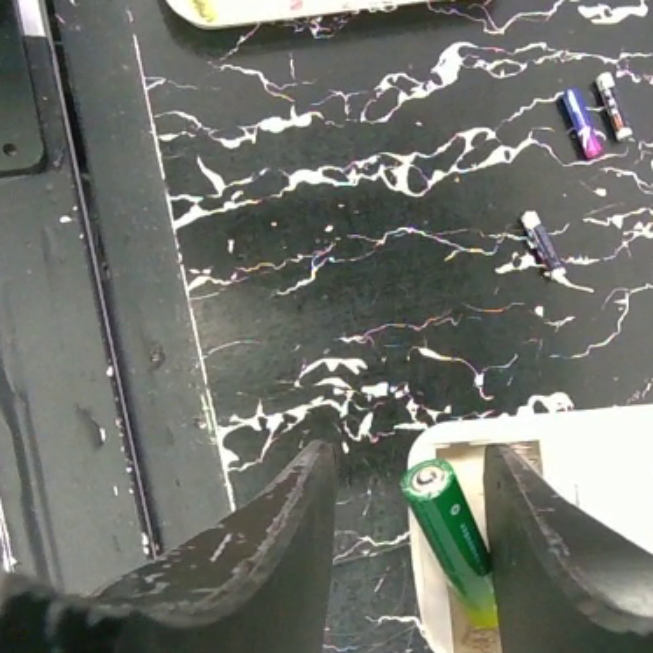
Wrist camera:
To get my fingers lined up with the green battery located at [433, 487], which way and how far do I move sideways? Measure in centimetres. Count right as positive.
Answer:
+0.4
